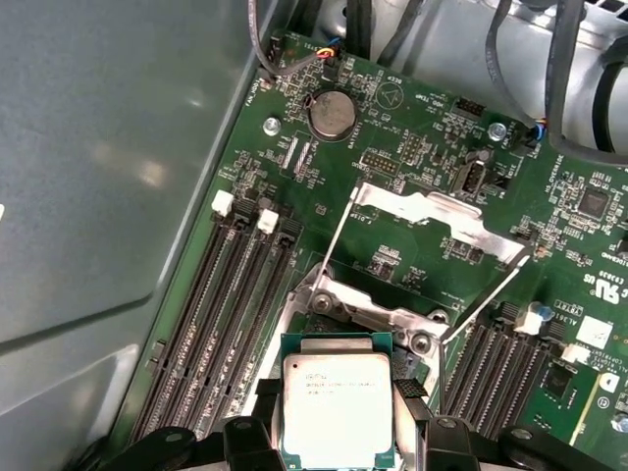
1. The cpu cover near (437,211) to the round coin battery near (333,113), how far?
A: 3.8 cm
B: 2.0 cm
C: 13.5 cm
D: 7.2 cm
D
2. What's the 3D distance the spot at pixel (262,263) to the spot at pixel (233,228)?
2.1 cm
3. Can you measure the spot at pixel (403,247) to the spot at pixel (177,36)?
A: 44.0 cm
B: 22.9 cm
C: 11.9 cm
C
